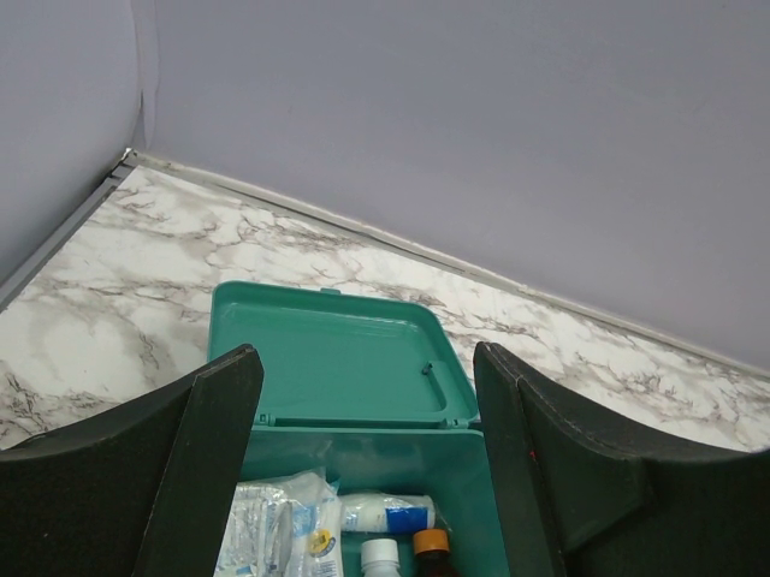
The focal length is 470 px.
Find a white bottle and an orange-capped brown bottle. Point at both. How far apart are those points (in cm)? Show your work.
White bottle: at (378, 552), depth ≈ 35.7 cm
Orange-capped brown bottle: at (431, 541), depth ≈ 37.9 cm
Gap across the image ≈ 4.2 cm
Depth gap = 37.9 − 35.7 = 2.2 cm
Distance = √(gap across the image² + depth gap²) = √(4.2² + 2.2²) = 4.7 cm
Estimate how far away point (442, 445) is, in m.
0.360
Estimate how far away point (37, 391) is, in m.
0.380
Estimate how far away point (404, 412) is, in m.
0.354
